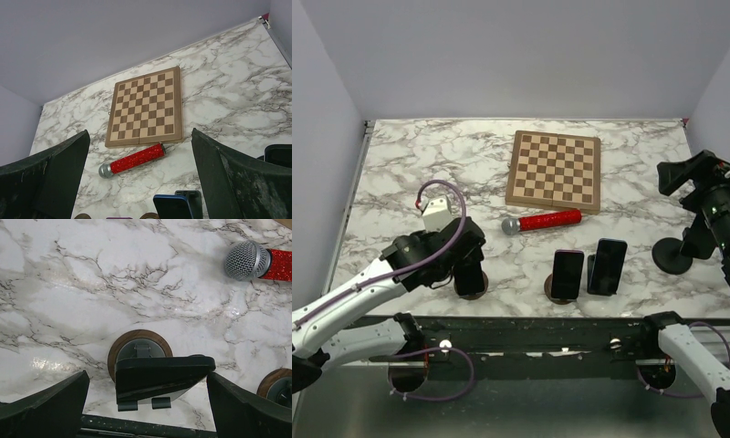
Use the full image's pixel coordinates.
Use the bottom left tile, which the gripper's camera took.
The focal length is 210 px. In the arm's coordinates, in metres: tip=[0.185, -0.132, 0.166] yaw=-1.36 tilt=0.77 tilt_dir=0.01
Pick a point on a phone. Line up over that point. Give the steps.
Phone: pixel (171, 370)
Where the gripper would land: (146, 377)
Error right in the picture ≈ 0.015 m
Error up in the picture ≈ 0.006 m
Picture right, in the arm's axes = (cos(yaw), sin(yaw)) = (cos(-1.36), sin(-1.36)) = (0.209, -0.978)
Picture up, in the arm's axes = (-sin(yaw), cos(yaw)) = (0.978, 0.209)
Move = error right × picture right + error up × picture up = 0.015 × (0.209, -0.978) + 0.006 × (0.978, 0.209) = (0.009, -0.013) m
New position = tip + move = (0.185, -0.132) + (0.009, -0.013) = (0.194, -0.145) m
Distance to move = √(0.009² + (-0.013)²) = 0.016 m
Lined up before the move (within 0.02 m)? 0.016 < 0.02, so yes
